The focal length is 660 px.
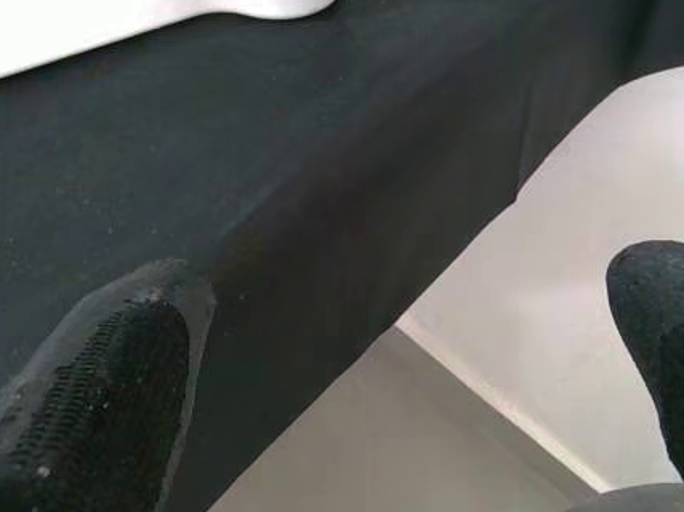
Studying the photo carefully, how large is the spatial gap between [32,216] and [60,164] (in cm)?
2.1

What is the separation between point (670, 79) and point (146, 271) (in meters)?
0.497

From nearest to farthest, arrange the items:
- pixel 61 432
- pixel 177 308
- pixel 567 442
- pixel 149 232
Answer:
1. pixel 61 432
2. pixel 177 308
3. pixel 149 232
4. pixel 567 442

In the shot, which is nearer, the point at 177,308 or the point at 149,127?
the point at 177,308

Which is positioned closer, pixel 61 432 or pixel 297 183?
pixel 61 432

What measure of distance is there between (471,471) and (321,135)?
73.0cm

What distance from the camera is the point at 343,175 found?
0.227 metres

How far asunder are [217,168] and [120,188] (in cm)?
3.0

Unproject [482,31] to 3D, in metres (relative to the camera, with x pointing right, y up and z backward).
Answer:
(0.062, 0.098, -0.277)

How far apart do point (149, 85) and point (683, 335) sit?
0.199 m

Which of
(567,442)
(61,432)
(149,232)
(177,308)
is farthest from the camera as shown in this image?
(567,442)

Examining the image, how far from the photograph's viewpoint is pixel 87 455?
6.8cm

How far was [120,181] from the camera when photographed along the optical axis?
205 mm

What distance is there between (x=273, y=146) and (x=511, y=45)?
0.138m

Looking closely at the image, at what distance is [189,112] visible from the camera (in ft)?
0.736

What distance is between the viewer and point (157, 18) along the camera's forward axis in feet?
0.773

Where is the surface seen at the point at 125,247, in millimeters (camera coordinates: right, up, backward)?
(-62, 3, -192)

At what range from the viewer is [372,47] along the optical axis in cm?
25.4

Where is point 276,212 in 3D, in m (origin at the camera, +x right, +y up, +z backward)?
(-0.021, 0.014, -0.208)

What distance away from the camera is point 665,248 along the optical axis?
91 millimetres

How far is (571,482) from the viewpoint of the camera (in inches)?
33.33

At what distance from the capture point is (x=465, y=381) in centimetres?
90.4

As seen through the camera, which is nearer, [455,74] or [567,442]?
[455,74]
